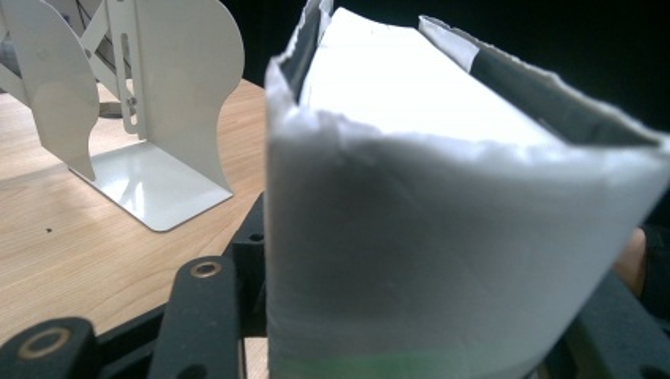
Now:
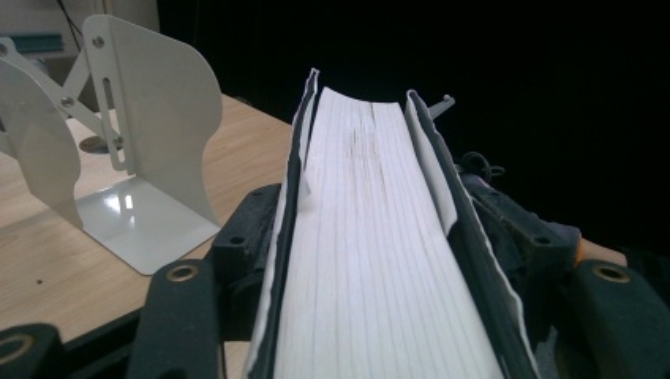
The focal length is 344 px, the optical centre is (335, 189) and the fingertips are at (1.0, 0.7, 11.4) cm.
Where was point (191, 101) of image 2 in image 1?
[212, 58]
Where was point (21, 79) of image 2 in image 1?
[44, 16]
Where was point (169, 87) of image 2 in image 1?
[189, 43]
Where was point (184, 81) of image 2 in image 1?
[205, 36]
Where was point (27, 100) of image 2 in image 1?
[46, 47]
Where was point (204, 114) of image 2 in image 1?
[224, 71]
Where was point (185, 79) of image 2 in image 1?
[207, 34]
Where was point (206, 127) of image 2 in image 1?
[225, 85]
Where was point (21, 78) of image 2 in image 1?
[44, 14]
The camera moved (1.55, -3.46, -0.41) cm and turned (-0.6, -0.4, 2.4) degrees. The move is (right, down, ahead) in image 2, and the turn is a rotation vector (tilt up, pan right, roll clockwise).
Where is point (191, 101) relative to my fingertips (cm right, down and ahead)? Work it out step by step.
Match in image 1: (212, 58)
Lens distortion: small
Corrected for the turn = (212, 58) rotated by (0.6, 0.4, -2.4) degrees = (209, 59)
Parallax in y = 59 − 101 = -42 px
Pixels from centre = 59 − 189 = -130 px
Depth = (focal length × move down − pixels from centre × move ahead) / parallax = (344 × (-3.46) − (-130) × (-0.41)) / (-42) = (-1190.24 − 53.3) / (-42) = -1243.54 / (-42) = 29.6 cm
Right of the camera = (x − centre x) × depth / focal length = (191 − 335) × 29.6 / 344 = -12.4 cm
Down from the camera = (y − centre y) × depth / focal length = (101 − 189) × 29.6 / 344 = -7.6 cm
Offset = (right, down, depth) − fingertips = (-12.4, -7.6, 29.6) − (1.0, 0.7, 11.4) = (-13.4, -8.3, 18.2) cm
Between the fingers? no
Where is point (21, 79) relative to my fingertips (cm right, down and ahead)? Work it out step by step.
Match in image 1: (44, 16)
Lens distortion: small
Corrected for the turn = (44, 16) rotated by (0.6, 0.4, -2.4) degrees = (40, 25)
Parallax in y = 25 − 79 = -54 px
Pixels from centre = 25 − 189 = -164 px
Depth = (focal length × move down − pixels from centre × move ahead) / parallax = (344 × (-3.46) − (-164) × (-0.41)) / (-54) = (-1190.24 − 67.24) / (-54) = -1257.48 / (-54) = 23.3 cm
Right of the camera ≈ -21.5 cm
Down from the camera ≈ -7.5 cm
Offset = (right, down, depth) − fingertips = (-21.5, -7.5, 23.3) − (1.0, 0.7, 11.4) = (-22.5, -8.2, 11.9) cm
Between the fingers? no
